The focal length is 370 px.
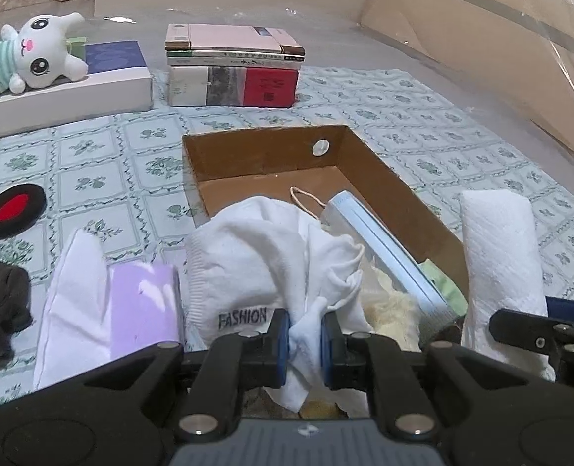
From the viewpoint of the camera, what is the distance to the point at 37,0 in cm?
133.8

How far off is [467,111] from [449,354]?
98.7 centimetres

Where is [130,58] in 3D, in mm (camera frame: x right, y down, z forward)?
(-286, -313, 572)

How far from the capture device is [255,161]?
0.442 meters

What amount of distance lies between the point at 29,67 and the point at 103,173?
9.08 inches

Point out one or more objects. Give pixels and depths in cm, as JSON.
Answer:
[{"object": "plastic-wrapped headboard", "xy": [564, 78], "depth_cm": 85.8}, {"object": "brown cardboard box", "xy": [268, 153], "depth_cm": 44.2}, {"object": "bunched white sock", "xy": [268, 271], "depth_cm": 15.6}, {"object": "blue mask pack", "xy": [381, 252], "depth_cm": 32.7}, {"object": "plush bunny", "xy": [34, 54], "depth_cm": 40.3}, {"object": "purple tissue box", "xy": [138, 302], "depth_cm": 22.1}]

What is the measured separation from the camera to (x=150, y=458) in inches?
2.00

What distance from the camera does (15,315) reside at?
24.2cm

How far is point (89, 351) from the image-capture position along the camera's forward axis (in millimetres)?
183

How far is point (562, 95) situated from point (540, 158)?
36.6cm

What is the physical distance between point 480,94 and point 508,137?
33.9 centimetres

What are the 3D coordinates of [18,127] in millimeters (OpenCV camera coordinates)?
(-416, -159, 442)

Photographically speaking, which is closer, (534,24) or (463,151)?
(463,151)

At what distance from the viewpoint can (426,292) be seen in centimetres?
29.8

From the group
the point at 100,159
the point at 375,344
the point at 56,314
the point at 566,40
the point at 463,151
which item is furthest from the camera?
the point at 566,40

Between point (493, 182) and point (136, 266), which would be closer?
point (136, 266)

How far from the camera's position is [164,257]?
0.337m

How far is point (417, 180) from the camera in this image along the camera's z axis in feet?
1.741
